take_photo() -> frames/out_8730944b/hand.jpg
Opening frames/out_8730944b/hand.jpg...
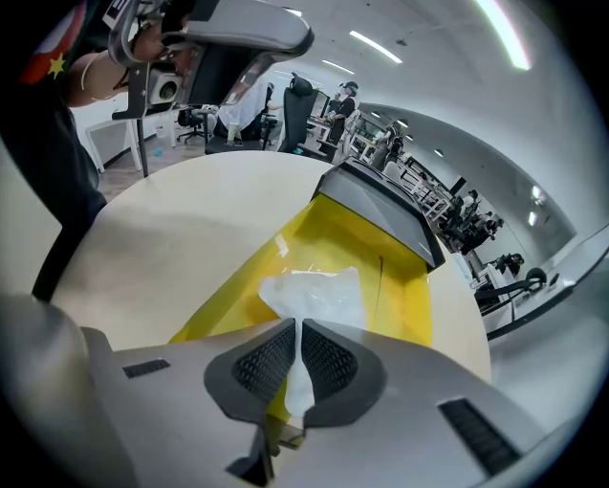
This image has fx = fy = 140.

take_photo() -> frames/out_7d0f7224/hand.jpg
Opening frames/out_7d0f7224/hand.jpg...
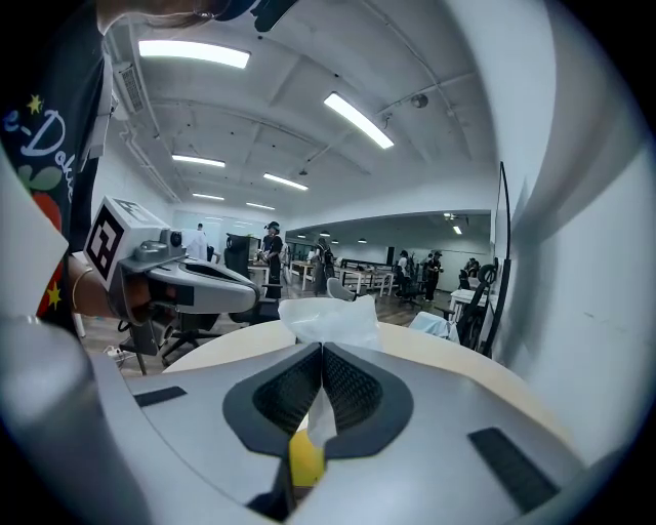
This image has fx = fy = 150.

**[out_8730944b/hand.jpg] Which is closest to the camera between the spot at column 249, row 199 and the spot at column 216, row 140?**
The spot at column 249, row 199.

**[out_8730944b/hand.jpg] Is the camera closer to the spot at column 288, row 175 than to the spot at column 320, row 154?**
yes

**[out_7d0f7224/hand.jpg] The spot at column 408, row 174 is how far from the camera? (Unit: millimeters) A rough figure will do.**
Looks like 2882 mm.

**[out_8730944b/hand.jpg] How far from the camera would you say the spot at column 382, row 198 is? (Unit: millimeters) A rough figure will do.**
Depth: 249 mm.

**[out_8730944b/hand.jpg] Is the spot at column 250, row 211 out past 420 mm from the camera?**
no

